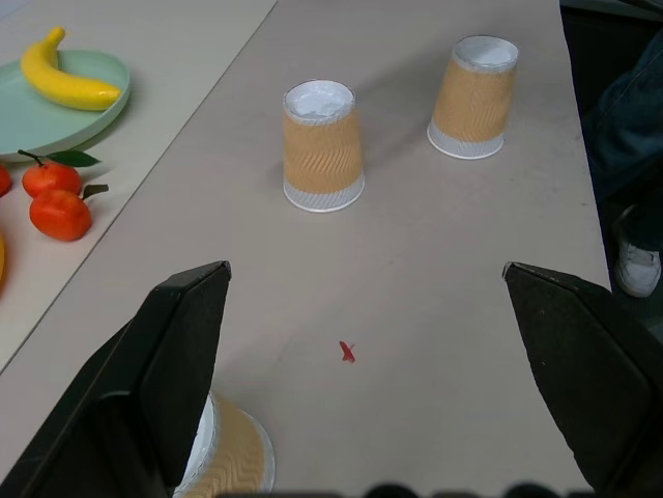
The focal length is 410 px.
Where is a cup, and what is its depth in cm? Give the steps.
Pixel: (468, 123)
Edges: (460, 158), (490, 36)
Apparent span = √((490 - 460)² + (158 - 36)²) = 126 px
True span ≈ 10.2 cm
Distance = focal length · true span / apparent span = 410 · 10.2 / 126 = 33.2 cm
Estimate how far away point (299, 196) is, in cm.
33.2
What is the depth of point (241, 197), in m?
0.354
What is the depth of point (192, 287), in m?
0.079
